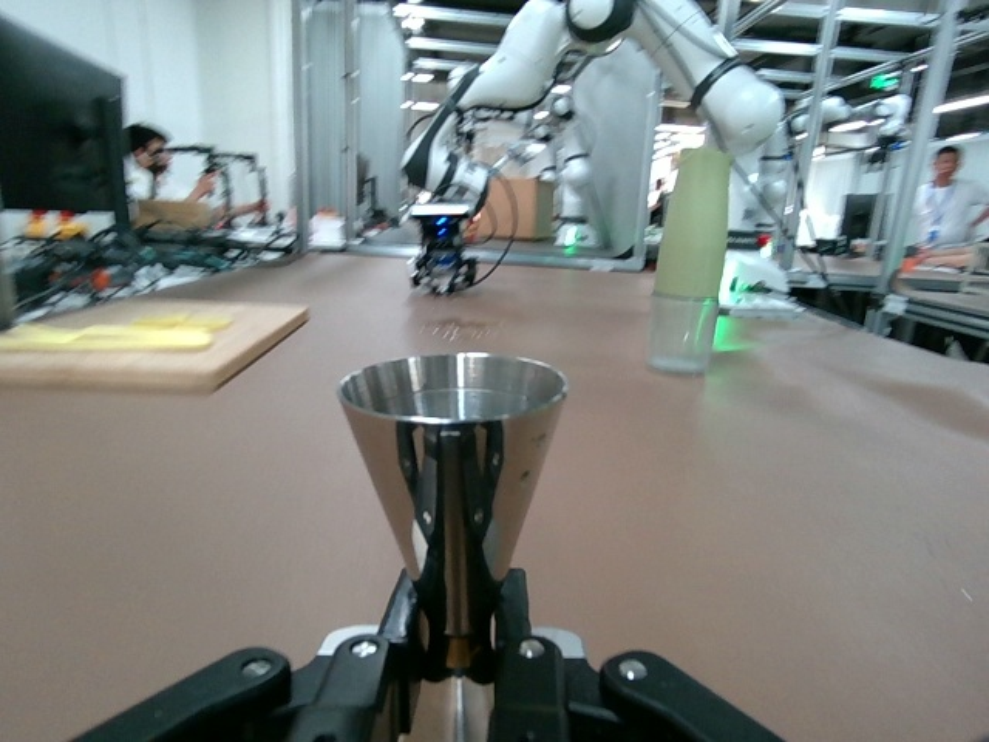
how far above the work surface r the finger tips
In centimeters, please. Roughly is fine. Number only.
5
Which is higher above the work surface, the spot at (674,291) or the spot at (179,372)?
spot at (674,291)
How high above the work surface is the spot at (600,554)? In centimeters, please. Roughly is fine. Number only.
0
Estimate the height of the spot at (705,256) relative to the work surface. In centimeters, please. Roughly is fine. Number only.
13
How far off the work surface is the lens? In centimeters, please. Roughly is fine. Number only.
16
